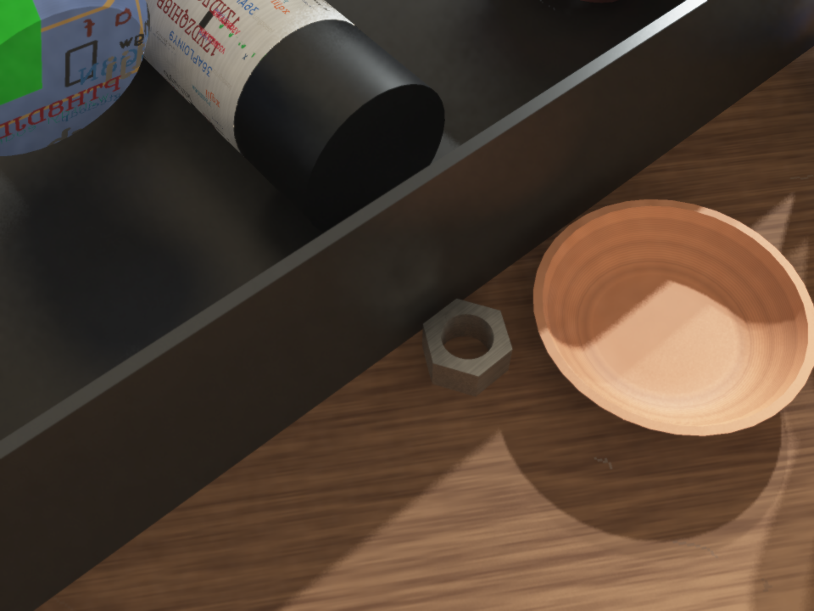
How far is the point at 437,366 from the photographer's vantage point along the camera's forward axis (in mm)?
291

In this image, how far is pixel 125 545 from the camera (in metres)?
0.271

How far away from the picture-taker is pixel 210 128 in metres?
0.359

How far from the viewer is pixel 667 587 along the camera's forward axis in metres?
0.265

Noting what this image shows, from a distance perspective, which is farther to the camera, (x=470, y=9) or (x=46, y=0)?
(x=470, y=9)

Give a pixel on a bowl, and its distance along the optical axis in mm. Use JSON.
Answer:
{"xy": [675, 317], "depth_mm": 311}

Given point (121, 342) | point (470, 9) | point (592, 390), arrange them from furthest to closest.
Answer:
point (470, 9) → point (121, 342) → point (592, 390)

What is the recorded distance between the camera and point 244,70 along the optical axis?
30.2 cm

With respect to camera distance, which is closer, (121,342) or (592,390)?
(592,390)

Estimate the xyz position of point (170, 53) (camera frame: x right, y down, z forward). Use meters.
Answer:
(-0.082, -0.088, 0.324)

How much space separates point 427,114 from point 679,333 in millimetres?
111

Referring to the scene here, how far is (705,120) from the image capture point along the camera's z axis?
1.193ft

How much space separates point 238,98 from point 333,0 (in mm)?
119

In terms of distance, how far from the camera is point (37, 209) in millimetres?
336

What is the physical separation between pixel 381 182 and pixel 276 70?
52 millimetres

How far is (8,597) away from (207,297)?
0.112 meters

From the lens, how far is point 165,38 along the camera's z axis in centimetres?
32.4

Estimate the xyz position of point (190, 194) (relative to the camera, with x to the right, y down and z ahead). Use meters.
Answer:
(-0.079, -0.041, 0.341)
